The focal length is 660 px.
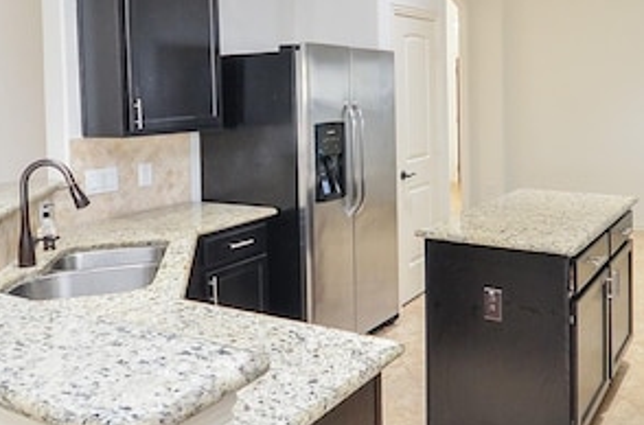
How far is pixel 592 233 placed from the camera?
2.50m

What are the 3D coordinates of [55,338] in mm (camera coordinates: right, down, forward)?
(-334, 156, 954)

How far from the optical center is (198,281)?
3098 millimetres

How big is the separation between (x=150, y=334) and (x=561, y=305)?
1.79 meters

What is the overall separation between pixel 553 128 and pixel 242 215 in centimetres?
432

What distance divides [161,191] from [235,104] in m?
0.60

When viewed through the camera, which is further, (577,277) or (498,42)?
(498,42)

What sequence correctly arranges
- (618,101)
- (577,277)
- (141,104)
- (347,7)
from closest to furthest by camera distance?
(577,277) → (141,104) → (347,7) → (618,101)

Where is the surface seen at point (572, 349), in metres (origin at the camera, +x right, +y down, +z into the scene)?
(0.93, 0.50, 2.41)

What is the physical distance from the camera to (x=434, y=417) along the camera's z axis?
281 cm

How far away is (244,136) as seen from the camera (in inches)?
144

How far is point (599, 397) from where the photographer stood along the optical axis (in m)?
2.78

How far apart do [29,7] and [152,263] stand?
2.69m

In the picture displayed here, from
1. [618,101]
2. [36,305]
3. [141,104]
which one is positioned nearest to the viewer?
[36,305]

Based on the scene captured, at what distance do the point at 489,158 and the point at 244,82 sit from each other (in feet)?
13.2

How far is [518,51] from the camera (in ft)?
21.8

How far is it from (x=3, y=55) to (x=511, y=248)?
3643 mm

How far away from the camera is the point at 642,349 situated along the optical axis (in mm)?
3572

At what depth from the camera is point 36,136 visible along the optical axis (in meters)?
4.90

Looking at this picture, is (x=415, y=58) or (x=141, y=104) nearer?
(x=141, y=104)

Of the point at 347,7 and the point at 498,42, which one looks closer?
the point at 347,7

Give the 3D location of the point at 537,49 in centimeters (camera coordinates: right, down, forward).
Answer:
(225, -170, 652)

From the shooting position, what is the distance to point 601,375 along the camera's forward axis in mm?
2778
